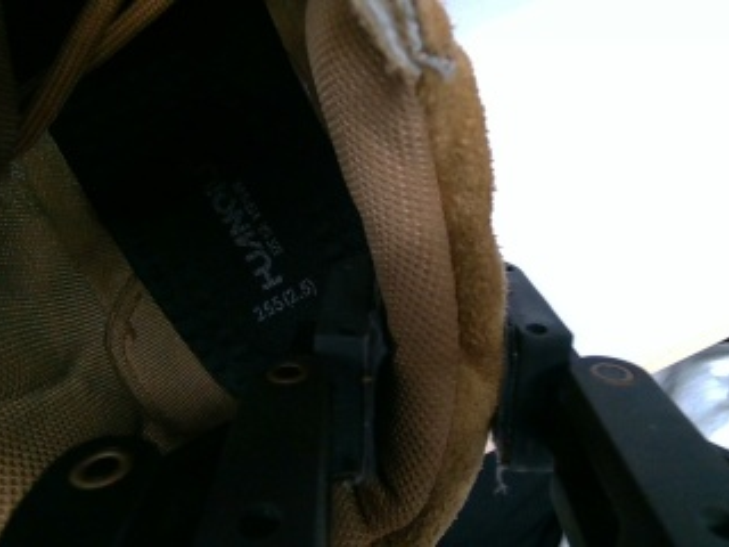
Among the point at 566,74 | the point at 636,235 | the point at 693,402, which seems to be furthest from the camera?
the point at 693,402

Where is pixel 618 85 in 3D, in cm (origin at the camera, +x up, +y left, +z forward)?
(7.7, -10.4, 19.9)

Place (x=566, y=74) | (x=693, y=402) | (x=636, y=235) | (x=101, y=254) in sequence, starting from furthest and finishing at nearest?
1. (x=693, y=402)
2. (x=636, y=235)
3. (x=566, y=74)
4. (x=101, y=254)

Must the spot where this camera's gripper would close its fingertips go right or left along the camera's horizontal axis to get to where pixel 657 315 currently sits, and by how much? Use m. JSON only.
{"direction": "right", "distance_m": 0.125}

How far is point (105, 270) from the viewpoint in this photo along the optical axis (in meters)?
0.144

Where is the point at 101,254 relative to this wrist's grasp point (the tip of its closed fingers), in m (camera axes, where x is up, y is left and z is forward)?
(0.013, 0.089, 0.032)

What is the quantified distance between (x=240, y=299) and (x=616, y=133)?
0.547 ft

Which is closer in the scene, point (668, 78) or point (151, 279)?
point (151, 279)

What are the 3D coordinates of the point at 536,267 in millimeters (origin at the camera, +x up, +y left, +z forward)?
(3, -76, 216)

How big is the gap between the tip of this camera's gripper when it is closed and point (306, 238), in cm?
5.2

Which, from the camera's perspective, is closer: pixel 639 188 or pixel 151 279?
pixel 151 279

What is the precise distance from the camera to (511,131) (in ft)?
0.655

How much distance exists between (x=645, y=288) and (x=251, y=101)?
0.189m

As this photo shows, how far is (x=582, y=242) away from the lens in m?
0.214

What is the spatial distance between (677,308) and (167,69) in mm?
234

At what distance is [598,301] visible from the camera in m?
0.223

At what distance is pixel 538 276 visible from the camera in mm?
217

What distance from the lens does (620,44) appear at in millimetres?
194

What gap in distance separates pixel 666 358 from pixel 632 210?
3.13 inches

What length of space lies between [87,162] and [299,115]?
0.210 ft

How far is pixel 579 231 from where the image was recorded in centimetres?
21.3

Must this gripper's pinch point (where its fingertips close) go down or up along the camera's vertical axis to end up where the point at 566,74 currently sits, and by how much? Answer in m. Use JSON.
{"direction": "up", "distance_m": 0.088}

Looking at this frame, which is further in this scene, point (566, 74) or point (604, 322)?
point (604, 322)

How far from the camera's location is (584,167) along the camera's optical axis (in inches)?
8.11

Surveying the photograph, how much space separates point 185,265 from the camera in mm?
150

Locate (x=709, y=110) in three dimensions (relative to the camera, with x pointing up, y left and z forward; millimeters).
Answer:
(69, -147, 204)
